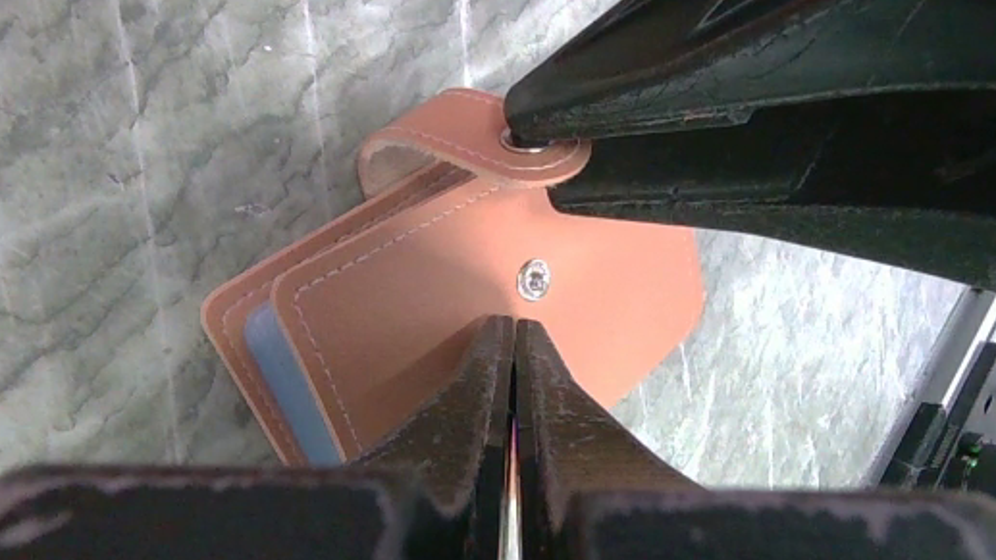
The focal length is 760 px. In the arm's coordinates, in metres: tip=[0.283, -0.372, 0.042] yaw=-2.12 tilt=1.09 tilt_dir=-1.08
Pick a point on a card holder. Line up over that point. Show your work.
Card holder: at (428, 295)
Going straight down, the gripper lands at: (433, 323)
Offset right in the picture ≈ -0.020 m
Offset up in the picture ≈ 0.009 m
Picture right, in the arm's axes = (cos(yaw), sin(yaw)) = (cos(-2.12), sin(-2.12)) = (-0.522, -0.853)
Picture up, in the arm's axes = (-sin(yaw), cos(yaw)) = (0.853, -0.522)
Move = offset right × picture right + offset up × picture up = -0.020 × (-0.522, -0.853) + 0.009 × (0.853, -0.522) = (0.018, 0.012) m
Target = tip + move = (0.283, -0.372) + (0.018, 0.012) = (0.301, -0.360) m
Distance to move = √(0.018² + 0.012²) = 0.022 m
Lined up before moving (within 0.02 m)? 0.022 ≥ 0.02, so no
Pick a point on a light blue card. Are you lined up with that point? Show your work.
Light blue card: at (284, 387)
Going straight down, the gripper lands at: (433, 323)
Offset right in the picture ≈ -0.044 m
Offset up in the picture ≈ -0.007 m
Picture right, in the arm's axes = (cos(yaw), sin(yaw)) = (cos(-2.12), sin(-2.12)) = (-0.522, -0.853)
Picture up, in the arm's axes = (-sin(yaw), cos(yaw)) = (0.853, -0.522)
Move = offset right × picture right + offset up × picture up = -0.044 × (-0.522, -0.853) + (-0.007) × (0.853, -0.522) = (0.017, 0.041) m
Target = tip + move = (0.283, -0.372) + (0.017, 0.041) = (0.300, -0.331) m
Distance to move = √(0.017² + 0.041²) = 0.044 m
Lined up (within 0.02 m)? 0.044 ≥ 0.02, so no
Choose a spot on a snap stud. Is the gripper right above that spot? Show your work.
Snap stud: at (534, 278)
Going straight down, the gripper lands at: (433, 323)
Offset right in the picture ≈ 0.006 m
Offset up in the picture ≈ 0.011 m
Picture right, in the arm's axes = (cos(yaw), sin(yaw)) = (cos(-2.12), sin(-2.12)) = (-0.522, -0.853)
Picture up, in the arm's axes = (-sin(yaw), cos(yaw)) = (0.853, -0.522)
Move = offset right × picture right + offset up × picture up = 0.006 × (-0.522, -0.853) + 0.011 × (0.853, -0.522) = (0.006, -0.011) m
Target = tip + move = (0.283, -0.372) + (0.006, -0.011) = (0.289, -0.383) m
Distance to move = √(0.006² + (-0.011)²) = 0.013 m
Lined up (within 0.02 m)? 0.013 < 0.02, so yes
